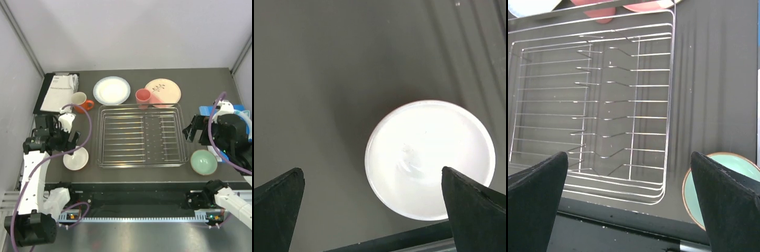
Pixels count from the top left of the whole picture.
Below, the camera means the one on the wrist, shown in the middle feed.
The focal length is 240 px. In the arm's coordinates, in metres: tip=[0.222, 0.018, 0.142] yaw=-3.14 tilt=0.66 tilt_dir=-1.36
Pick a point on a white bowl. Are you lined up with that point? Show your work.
White bowl: pixel (430, 158)
Going straight down, the gripper lands at: (389, 138)
Error right in the image ≈ 0.045 m
Error up in the image ≈ -0.025 m
Image right, in the arm's axes = (cos(yaw), sin(yaw)) = (cos(-3.14), sin(-3.14)) = (-1.000, -0.002)
Image up, in the arm's axes = (-sin(yaw), cos(yaw)) = (0.002, -1.000)
Move = error right × image right + error up × image up = 0.045 × (-1.000, -0.002) + (-0.025) × (0.002, -1.000) = (-0.045, 0.025) m
New position = tip + move = (0.222, 0.018) + (-0.045, 0.025) = (0.177, 0.043) m
Distance to move = √((-0.045)² + 0.025²) = 0.051 m
Lined up (within 0.02 m)? 0.051 ≥ 0.02, so no
